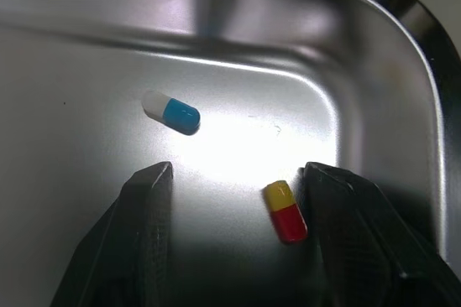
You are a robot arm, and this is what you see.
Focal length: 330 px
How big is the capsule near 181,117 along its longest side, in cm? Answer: 2.1 cm.
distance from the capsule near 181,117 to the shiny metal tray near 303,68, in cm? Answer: 4.4 cm.
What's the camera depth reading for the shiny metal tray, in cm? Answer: 11.1 cm.
